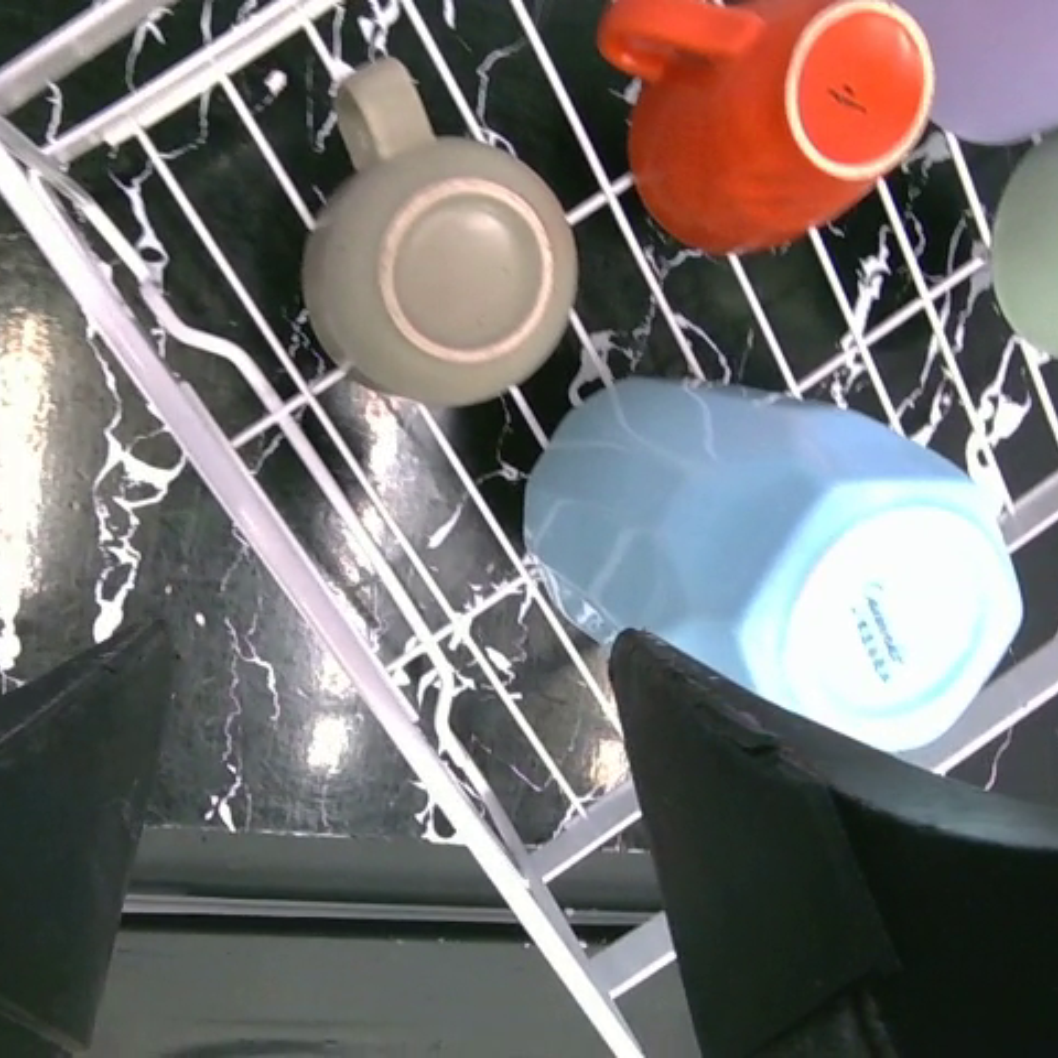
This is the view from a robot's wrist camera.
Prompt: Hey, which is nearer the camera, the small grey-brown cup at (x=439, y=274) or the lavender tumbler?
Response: the small grey-brown cup

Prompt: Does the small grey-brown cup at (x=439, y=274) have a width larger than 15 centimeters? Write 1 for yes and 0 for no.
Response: 0

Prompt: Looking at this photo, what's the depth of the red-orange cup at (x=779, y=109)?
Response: 19.4 centimeters

